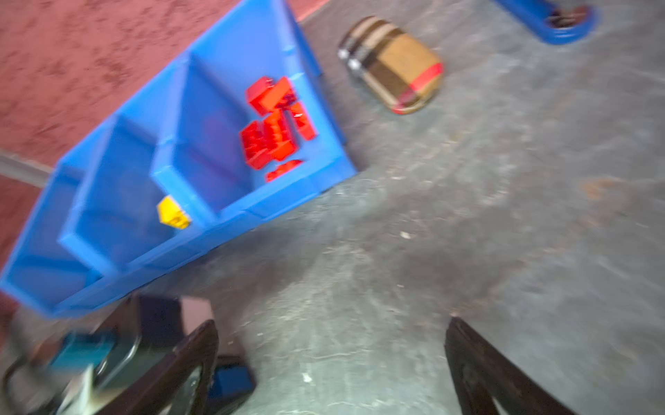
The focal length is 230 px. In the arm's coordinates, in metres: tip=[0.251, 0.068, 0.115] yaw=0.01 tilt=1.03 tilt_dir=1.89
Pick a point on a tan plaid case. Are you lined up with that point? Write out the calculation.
Tan plaid case: at (384, 56)
Where the gripper would land if lowered straight down: (390, 333)
Offset right in the image ~ 0.036 m (measured parallel to the ground, though from here the point appears left of the landing spot)
Offset up in the image ~ 0.242 m
Image right, in the arm's axes = (cos(yaw), sin(yaw)) = (cos(0.01), sin(0.01)) = (1.000, 0.010)
Image up, in the arm's axes = (-sin(yaw), cos(yaw)) = (-0.010, 1.000)
Move = offset right * image right + offset up * image up = 0.036 * (1.000, 0.010) + 0.242 * (-0.010, 1.000) = (0.034, 0.242) m
Target = tip + move = (0.251, 0.068) + (0.034, 0.242) = (0.285, 0.310) m
Distance to move = sqrt(0.034**2 + 0.242**2) = 0.244 m
Lined up (within 0.02 m)? 0.244 >= 0.02, so no
